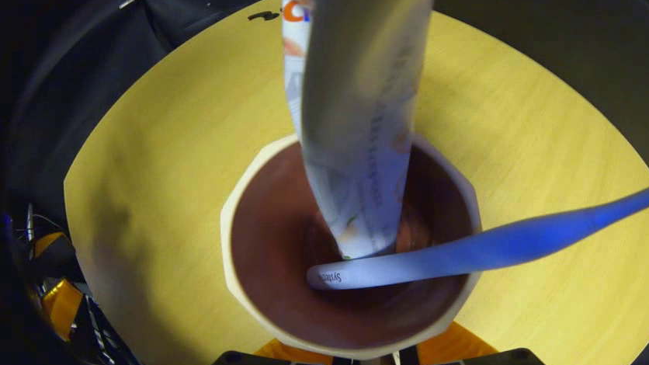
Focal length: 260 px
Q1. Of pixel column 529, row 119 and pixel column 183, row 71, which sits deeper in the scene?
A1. Pixel column 183, row 71 is the more distant one.

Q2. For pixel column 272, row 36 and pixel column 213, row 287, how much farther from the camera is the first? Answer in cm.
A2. Roughly 11.9cm.

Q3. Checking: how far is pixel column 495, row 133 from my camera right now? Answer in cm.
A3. I'd say 19.1cm.

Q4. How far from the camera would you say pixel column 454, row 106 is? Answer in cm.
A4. Around 21.1cm.

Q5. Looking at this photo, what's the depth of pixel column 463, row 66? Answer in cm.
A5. Maybe 22.8cm.

